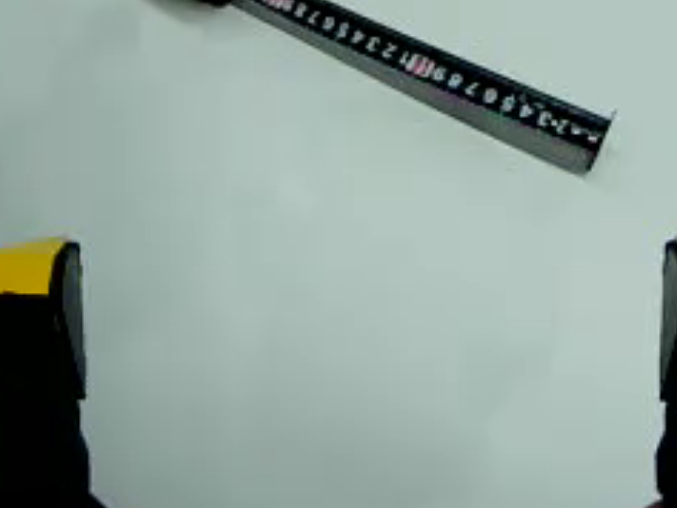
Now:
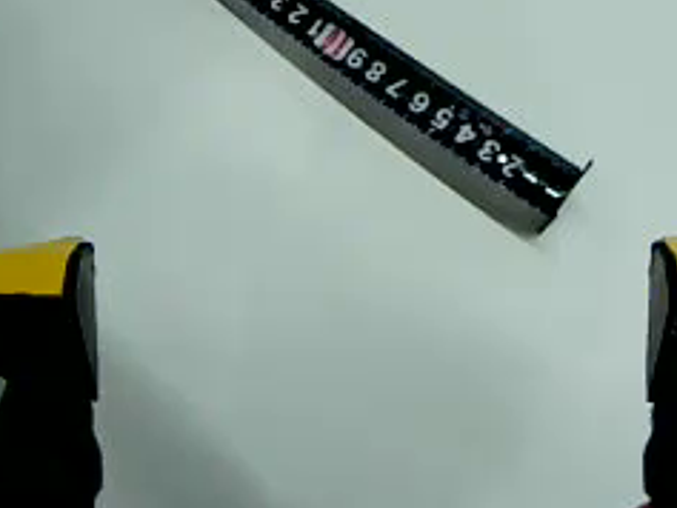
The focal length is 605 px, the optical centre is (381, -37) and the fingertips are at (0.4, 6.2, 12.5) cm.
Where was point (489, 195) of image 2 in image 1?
[550, 148]
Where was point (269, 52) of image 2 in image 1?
[372, 82]
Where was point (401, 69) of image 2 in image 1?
[473, 76]
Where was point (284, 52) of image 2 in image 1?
[383, 80]
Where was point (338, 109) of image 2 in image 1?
[432, 112]
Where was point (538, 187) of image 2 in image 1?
[582, 137]
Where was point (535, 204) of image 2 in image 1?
[584, 146]
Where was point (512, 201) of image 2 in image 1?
[567, 148]
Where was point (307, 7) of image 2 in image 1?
[395, 44]
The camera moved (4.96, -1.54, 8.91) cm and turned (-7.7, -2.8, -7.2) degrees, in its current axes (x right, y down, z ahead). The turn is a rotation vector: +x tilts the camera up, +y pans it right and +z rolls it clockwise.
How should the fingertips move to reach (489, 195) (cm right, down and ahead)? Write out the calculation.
In image 1: (550, 148)
Lens distortion: large, but it mostly cancels out here
Without the rotation = (550, 148) rotated by (7.7, 2.8, 7.2) degrees = (557, 85)
Parallax in y = 85 − 195 = -110 px
Pixels from centre = 85 − (-37) = 122 px
Depth = (focal length × move down − pixels from centre × move ahead) ÷ parallax = (605 × (-1.54) − 122 × 8.91) ÷ (-110) = (-931.7 − 1087.02) ÷ (-110) = -2018.72 ÷ (-110) = 18.4 cm
Right of the camera ≈ 3.5 cm
Down from the camera ≈ 7.5 cm
From the fingertips = (right, down, depth) − fingertips = (3.5, 7.5, 18.4) − (0.4, 6.2, 12.5) = (3.1, 1.3, 5.9) cm
Would the fingertips close on that exact spot? no
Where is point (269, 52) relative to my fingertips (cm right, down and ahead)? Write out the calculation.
In image 1: (372, 82)
Lens distortion: small
Without the rotation = (372, 82) rotated by (7.7, 2.8, 7.2) degrees = (392, -1)
Parallax in x = 392 − 269 = 123 px
Pixels from centre = 392 − 381 = 11 px
Depth = (focal length × move right − pixels from centre × move ahead) ÷ parallax = (605 × 4.96 − 11 × 8.91) ÷ 123 = (3000.8 − 98.01) ÷ 123 = 2902.79 ÷ 123 = 23.6 cm
Right of the camera = (x − centre x) × depth ÷ focal length = (269 − 381) × 23.6 ÷ 605 = -4.4 cm
Down from the camera = (y − centre y) × depth ÷ focal length = (52 − (-37)) × 23.6 ÷ 605 = 3.5 cm
From the fingertips = (right, down, depth) − fingertips = (-4.4, 3.5, 23.6) − (0.4, 6.2, 12.5) = (-4.8, -2.7, 11.1) cm
Would the fingertips close on that exact spot? no
